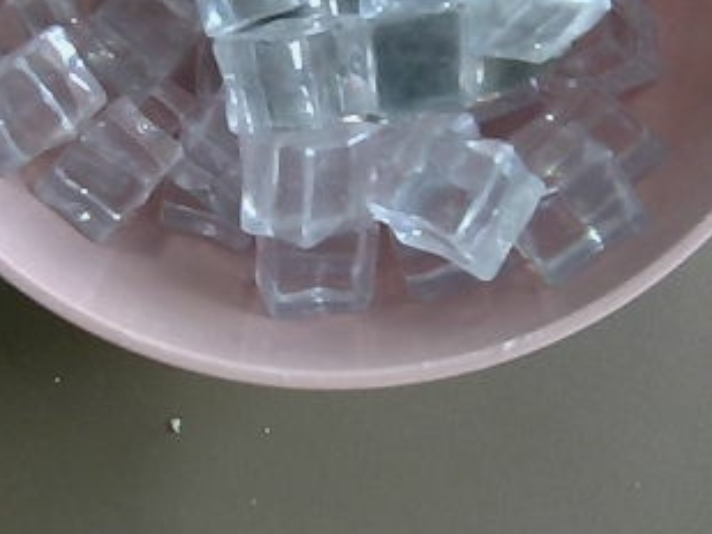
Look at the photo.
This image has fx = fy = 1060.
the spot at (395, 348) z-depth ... 21.4 centimetres.
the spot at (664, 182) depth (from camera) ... 22.5 centimetres.
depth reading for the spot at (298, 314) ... 23.6 centimetres.
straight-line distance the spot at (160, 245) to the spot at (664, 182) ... 11.4 centimetres.
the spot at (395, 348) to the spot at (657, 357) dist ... 11.7 centimetres.
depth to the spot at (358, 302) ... 24.0 centimetres.
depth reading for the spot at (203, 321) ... 22.1 centimetres.
